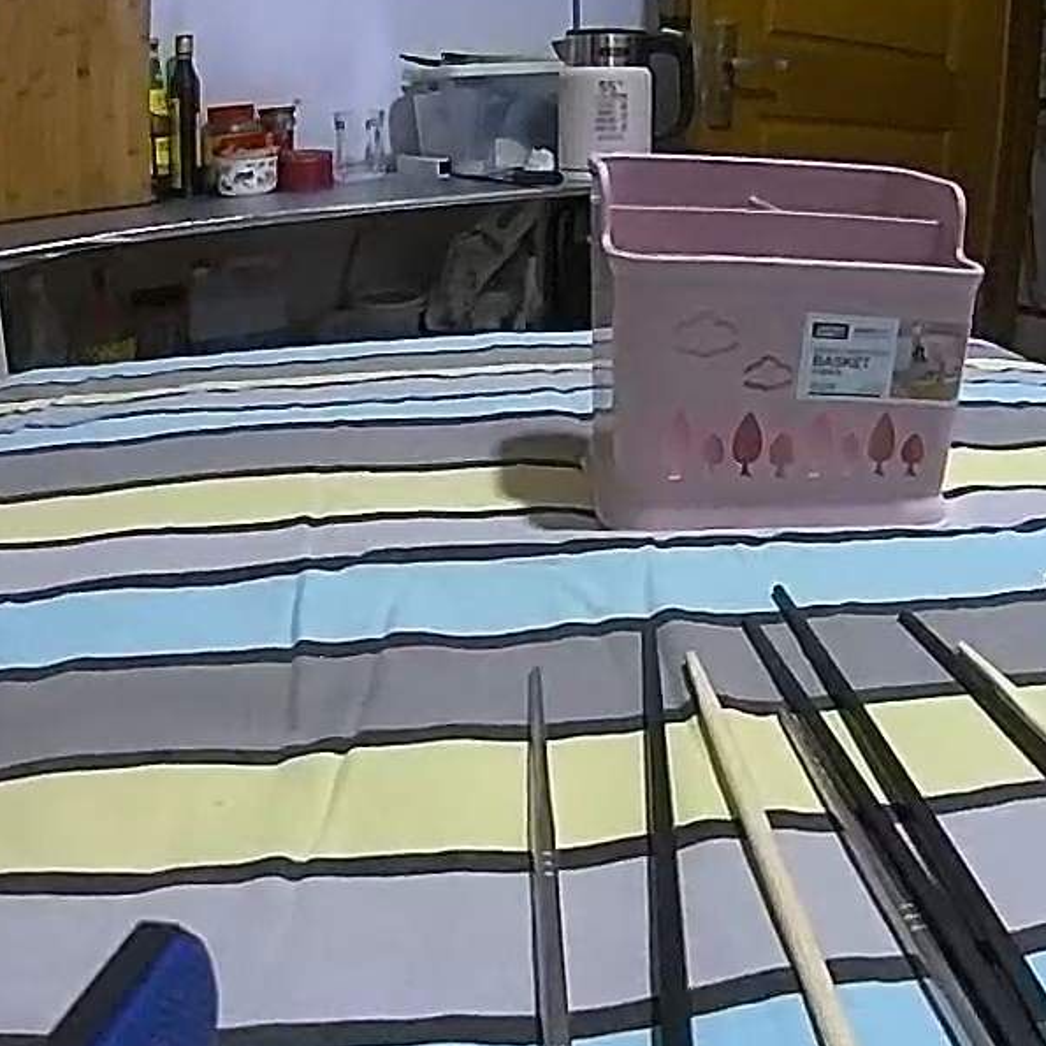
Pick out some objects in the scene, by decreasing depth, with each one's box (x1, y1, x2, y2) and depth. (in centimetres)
1. white electric kettle: [554, 28, 694, 172], 144.5 cm
2. pink plastic basket: [591, 156, 981, 529], 39.0 cm

